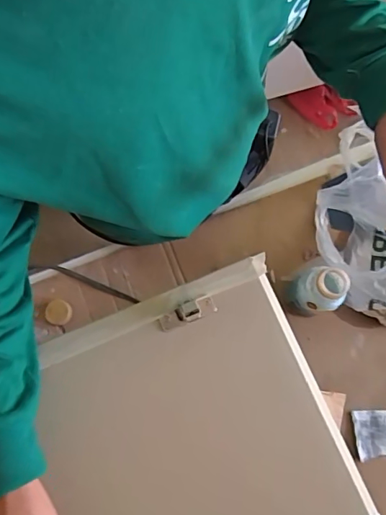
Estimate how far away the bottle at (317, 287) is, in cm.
65.4
